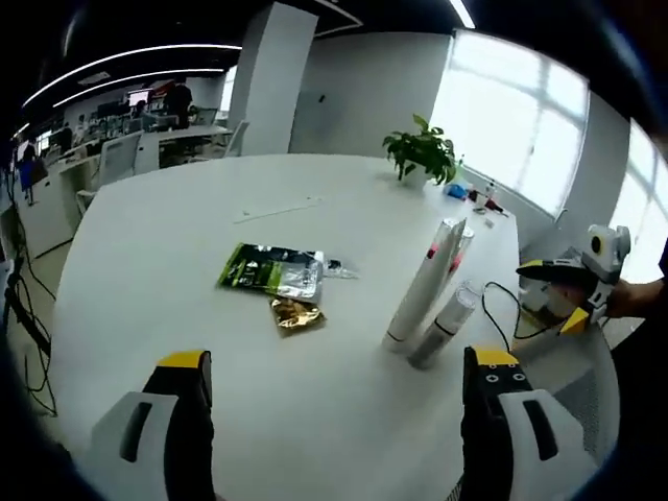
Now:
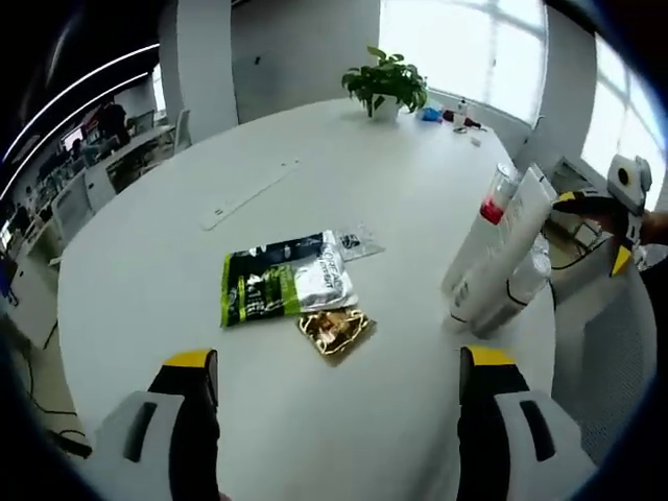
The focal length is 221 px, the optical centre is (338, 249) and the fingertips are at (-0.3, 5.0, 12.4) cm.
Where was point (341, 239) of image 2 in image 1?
[328, 261]
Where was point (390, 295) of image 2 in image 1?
[348, 308]
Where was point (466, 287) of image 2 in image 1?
[400, 310]
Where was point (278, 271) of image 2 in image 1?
[273, 265]
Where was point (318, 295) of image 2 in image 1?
[294, 289]
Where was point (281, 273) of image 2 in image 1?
[274, 267]
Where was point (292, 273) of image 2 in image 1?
[282, 270]
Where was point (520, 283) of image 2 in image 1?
[446, 312]
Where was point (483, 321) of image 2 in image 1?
[416, 345]
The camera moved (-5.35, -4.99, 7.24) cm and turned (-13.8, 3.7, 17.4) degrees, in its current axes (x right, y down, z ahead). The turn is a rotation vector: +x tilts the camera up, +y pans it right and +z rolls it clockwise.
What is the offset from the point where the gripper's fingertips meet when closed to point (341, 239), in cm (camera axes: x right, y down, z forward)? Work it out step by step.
Match in image 1: (328, 261)
Lens distortion: small
With the camera's turn undone = (328, 261) rotated by (13.8, -3.7, -17.4) degrees = (310, 213)
Shift in x = 310 - 341 = -31 px
Pixels from centre = 310 - 338 = -28 px
Depth = (focal length × move right - pixels from centre × move ahead) / shift = (221 × (-5.35) - (-28) × 7.24) / (-31) = (-1182.35 - (-202.72)) / (-31) = -979.63 / (-31) = 31.6 cm
Right of the camera = (x - centre x) × depth / focal length = (341 - 338) × 31.6 / 221 = 0.4 cm
Down from the camera = (y - centre y) × depth / focal length = (239 - 249) × 31.6 / 221 = -1.4 cm
From the fingertips = (right, down, depth) - fingertips = (0.4, -1.4, 31.6) - (-0.3, 5.0, 12.4) = (0.7, -6.4, 19.2) cm
Between the fingers? no
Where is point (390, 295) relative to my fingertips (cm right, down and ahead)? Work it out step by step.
Match in image 1: (348, 308)
Lens distortion: small
With the camera's turn undone = (348, 308) rotated by (13.8, -3.7, -17.4) degrees = (342, 251)
Shift in x = 342 - 390 = -48 px
Pixels from centre = 342 - 338 = 4 px
Depth = (focal length × move right - pixels from centre × move ahead) / shift = (221 × (-5.35) - 4 × 7.24) / (-48) = (-1182.35 - 28.96) / (-48) = -1211.31 / (-48) = 25.2 cm
Right of the camera ≈ 6.2 cm
Down from the camera ≈ 5.4 cm
From the fingertips = (right, down, depth) - fingertips = (6.2, 5.4, 25.2) - (-0.3, 5.0, 12.4) = (6.5, 0.4, 12.8) cm
Between the fingers? no
